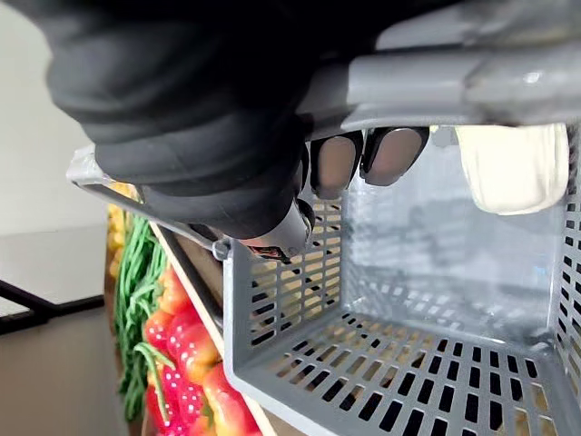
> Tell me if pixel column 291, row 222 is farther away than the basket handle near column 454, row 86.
yes
